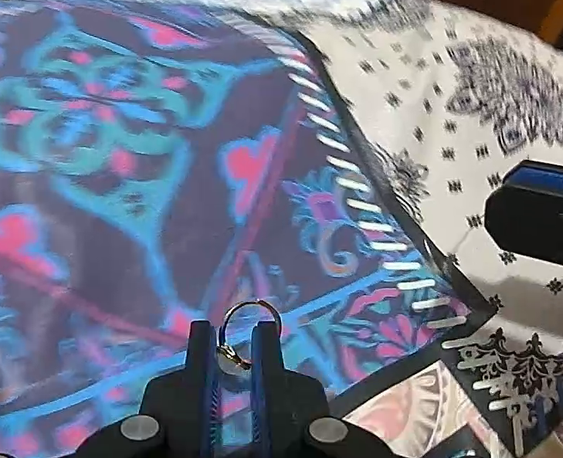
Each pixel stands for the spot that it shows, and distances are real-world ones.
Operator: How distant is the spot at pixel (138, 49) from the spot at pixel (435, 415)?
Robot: 19.5 centimeters.
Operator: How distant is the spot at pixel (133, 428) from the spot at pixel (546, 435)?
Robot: 13.8 centimeters.
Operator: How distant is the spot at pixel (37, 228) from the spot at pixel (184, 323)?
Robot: 6.0 centimeters.
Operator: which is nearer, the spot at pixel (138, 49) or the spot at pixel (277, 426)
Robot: The spot at pixel (277, 426).
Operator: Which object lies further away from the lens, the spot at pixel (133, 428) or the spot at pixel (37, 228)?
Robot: The spot at pixel (37, 228).
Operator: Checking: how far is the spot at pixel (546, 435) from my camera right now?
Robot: 13.5 centimeters.
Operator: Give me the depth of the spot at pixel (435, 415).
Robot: 15.1 centimeters.
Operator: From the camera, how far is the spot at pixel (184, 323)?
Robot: 15.3 centimeters.
